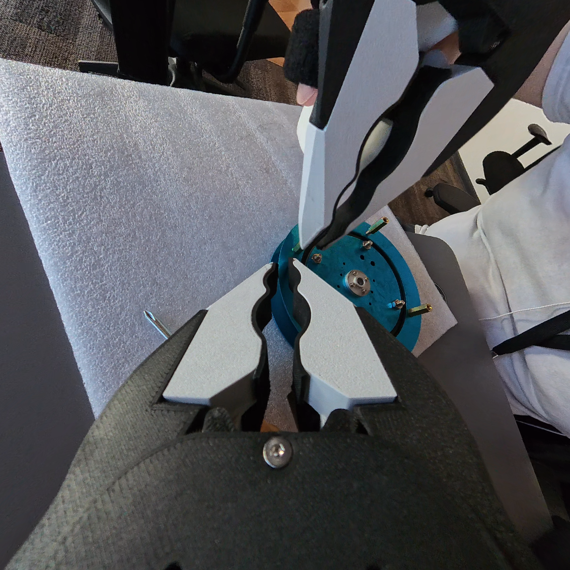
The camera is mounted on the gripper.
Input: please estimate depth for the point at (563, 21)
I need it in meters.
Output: 0.088 meters
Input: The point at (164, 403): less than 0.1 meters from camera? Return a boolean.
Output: True
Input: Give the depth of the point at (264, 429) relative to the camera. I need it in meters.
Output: 0.137 meters
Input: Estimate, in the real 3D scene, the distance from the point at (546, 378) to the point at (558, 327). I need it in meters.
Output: 0.071 meters
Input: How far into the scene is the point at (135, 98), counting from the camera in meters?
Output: 0.184 meters
